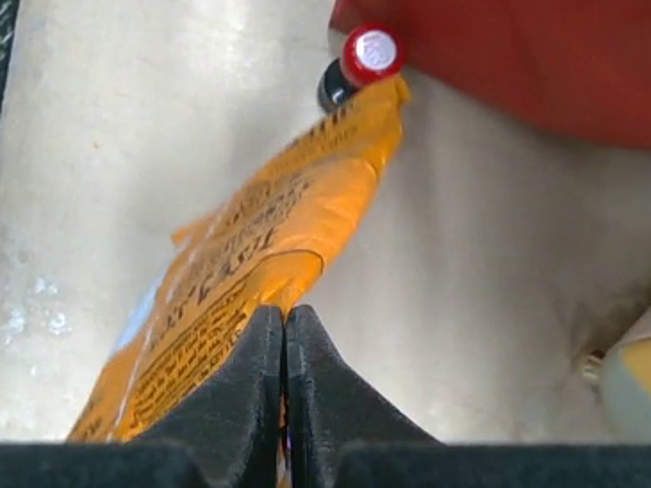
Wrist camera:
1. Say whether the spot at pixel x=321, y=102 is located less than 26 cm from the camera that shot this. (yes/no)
No.
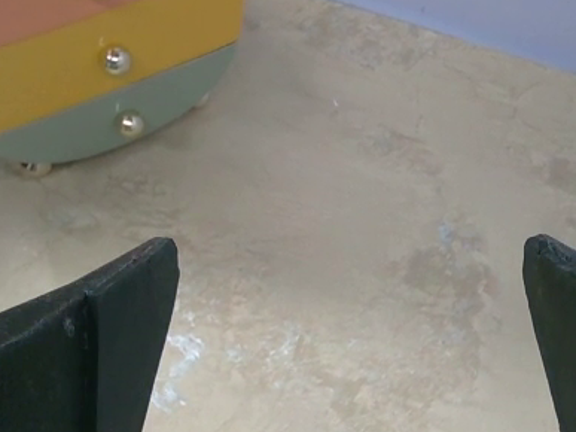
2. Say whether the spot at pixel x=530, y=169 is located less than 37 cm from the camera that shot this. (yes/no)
No.
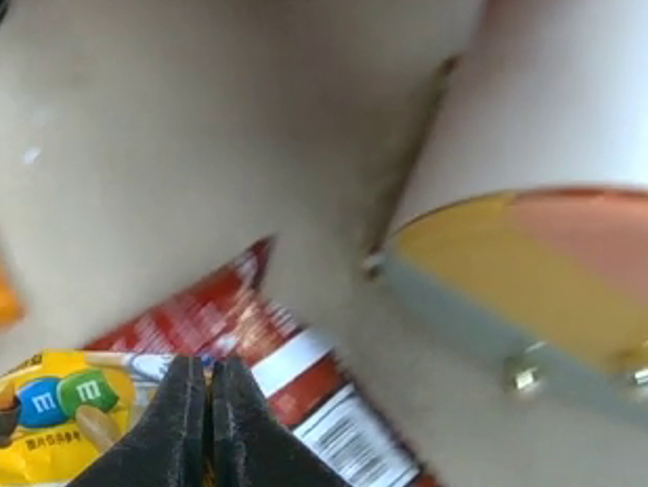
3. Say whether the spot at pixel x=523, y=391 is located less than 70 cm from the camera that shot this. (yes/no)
Yes.
